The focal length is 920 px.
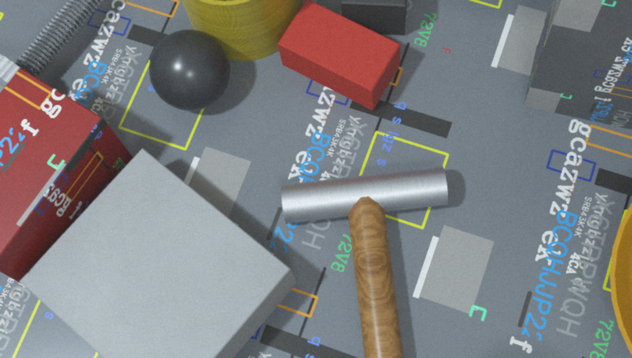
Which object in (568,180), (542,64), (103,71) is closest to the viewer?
(542,64)

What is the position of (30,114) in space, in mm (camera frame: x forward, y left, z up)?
(592, 184, 41)

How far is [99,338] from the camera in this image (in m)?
0.576

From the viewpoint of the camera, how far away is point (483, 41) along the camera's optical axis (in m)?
0.670

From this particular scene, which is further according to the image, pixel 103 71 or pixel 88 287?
pixel 103 71

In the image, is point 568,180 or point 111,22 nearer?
point 568,180

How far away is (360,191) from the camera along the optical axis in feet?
2.009

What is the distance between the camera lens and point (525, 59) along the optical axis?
26.09 inches

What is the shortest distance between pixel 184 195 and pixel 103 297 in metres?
0.083

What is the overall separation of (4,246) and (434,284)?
10.89 inches

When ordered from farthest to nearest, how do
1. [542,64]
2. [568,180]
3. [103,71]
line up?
[103,71]
[568,180]
[542,64]

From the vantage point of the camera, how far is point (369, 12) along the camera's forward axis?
0.647m

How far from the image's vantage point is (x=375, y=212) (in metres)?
0.610

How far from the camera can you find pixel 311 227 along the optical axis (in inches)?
24.97

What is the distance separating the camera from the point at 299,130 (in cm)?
65.8

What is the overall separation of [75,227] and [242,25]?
0.175 meters

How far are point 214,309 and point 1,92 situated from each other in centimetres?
19.8

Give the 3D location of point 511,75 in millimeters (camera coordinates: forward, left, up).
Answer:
(659, -140, 74)

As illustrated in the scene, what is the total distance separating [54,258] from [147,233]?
0.206 ft

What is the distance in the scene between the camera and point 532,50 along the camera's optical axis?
0.665m

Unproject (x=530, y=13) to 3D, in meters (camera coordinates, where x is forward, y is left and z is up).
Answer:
(0.674, -0.157, 0.121)

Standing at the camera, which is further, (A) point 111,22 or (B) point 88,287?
(A) point 111,22

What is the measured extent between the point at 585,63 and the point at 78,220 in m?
0.338
